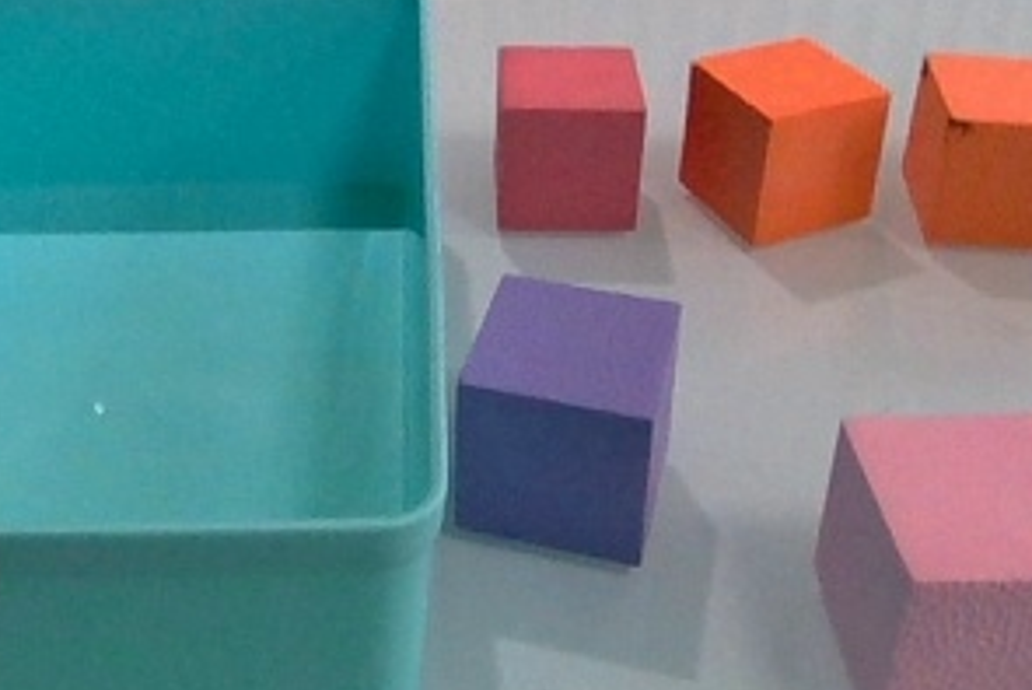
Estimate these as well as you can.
Any idea how wide the pink block at (575,110) is?
Options: 2.7 centimeters | 5.7 centimeters | 12.0 centimeters
5.7 centimeters

